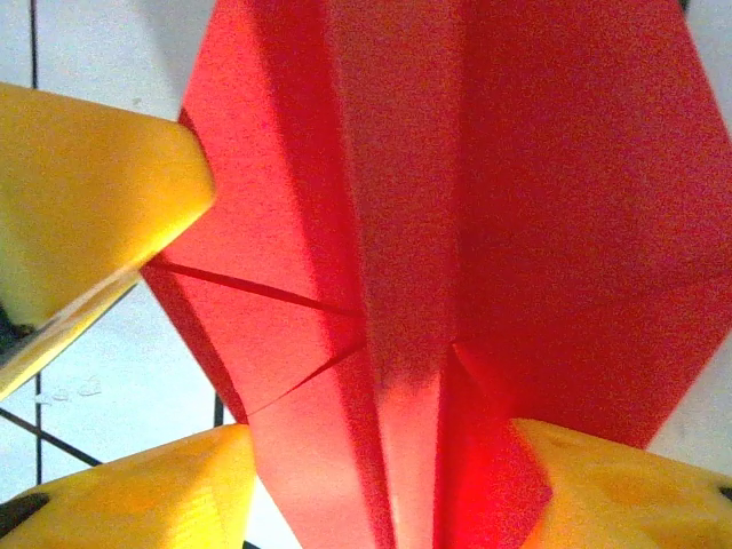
Prompt: Under 10 centimetres from the camera, the point at <709, 158>?
[1] Yes
[2] No
Response: [1] Yes

Prompt: Range to the point at <48, 508>?
[1] 6 centimetres
[2] 2 centimetres
[3] 3 centimetres
Response: [1] 6 centimetres

Prompt: In three-dimensional space, how far apart are the point at <709, 158> and the point at <196, 399>?
[1] 7 centimetres
[2] 27 centimetres
[3] 14 centimetres
Response: [3] 14 centimetres

Prompt: The point at <184, 270> is how far from the camera?
[1] 9 centimetres
[2] 5 centimetres
Response: [1] 9 centimetres

Prompt: Compute the depth of the point at <540, 58> in camera coordinates.
[1] 8 centimetres
[2] 4 centimetres
[3] 17 centimetres
[4] 2 centimetres
Response: [1] 8 centimetres

Prompt: Depth estimate for the point at <535, 514>, please.
[1] 4 centimetres
[2] 8 centimetres
Response: [2] 8 centimetres

